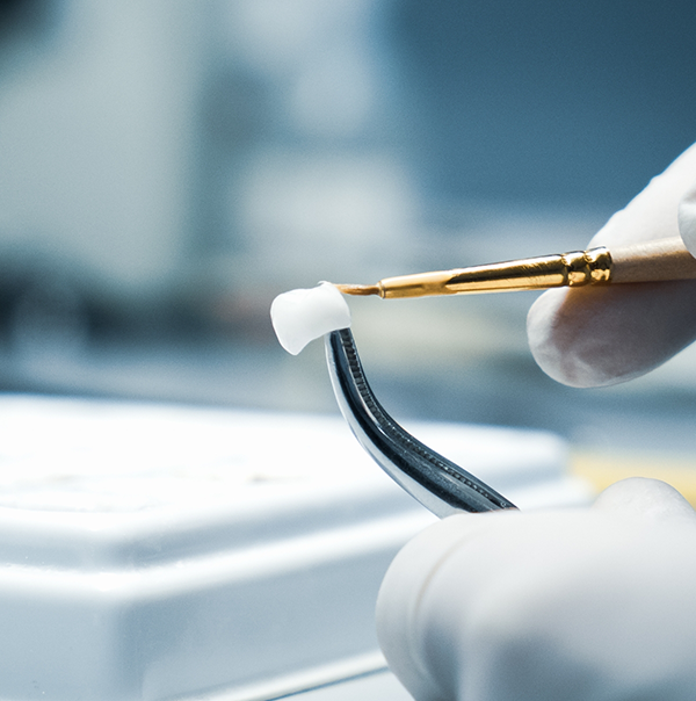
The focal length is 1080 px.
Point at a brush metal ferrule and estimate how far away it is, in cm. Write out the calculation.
Location: (505, 275)
Endpoints: (379, 289), (611, 264)
Apparent span = sqrt((611 - 379)^2 + (289 - 264)^2) = 233 px
True span ≈ 2.8 cm
Depth = focal length * true span / apparent span = 1080 * 2.8 / 233 = 13.0 cm
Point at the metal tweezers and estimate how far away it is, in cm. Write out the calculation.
Location: (399, 442)
Endpoints: (325, 338), (466, 510)
Apparent span = sqrt((466 - 325)^2 + (510 - 338)^2) = 222 px
True span ≈ 2.6 cm
Depth = focal length * true span / apparent span = 1080 * 2.6 / 222 = 12.6 cm
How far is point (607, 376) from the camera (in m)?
0.151
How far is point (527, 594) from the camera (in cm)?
9.7
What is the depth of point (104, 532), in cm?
13.2
